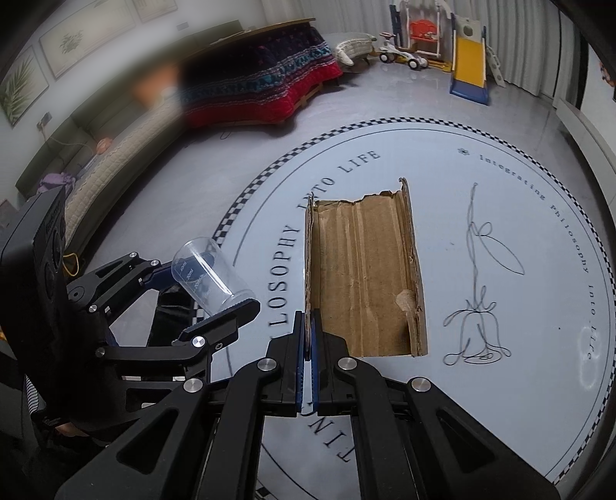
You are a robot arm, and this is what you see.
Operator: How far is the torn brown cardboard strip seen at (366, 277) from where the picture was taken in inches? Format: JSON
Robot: {"answer_in": 4.6}
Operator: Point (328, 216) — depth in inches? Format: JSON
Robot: {"answer_in": 5.5}
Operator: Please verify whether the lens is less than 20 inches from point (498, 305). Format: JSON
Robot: {"answer": true}
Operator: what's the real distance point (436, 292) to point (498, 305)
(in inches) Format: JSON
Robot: {"answer_in": 3.6}
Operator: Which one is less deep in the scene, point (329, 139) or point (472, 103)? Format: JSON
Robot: {"answer": "point (329, 139)"}
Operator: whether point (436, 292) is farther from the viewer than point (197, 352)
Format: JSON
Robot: {"answer": true}
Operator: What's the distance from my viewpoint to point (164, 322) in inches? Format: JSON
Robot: {"answer_in": 22.4}
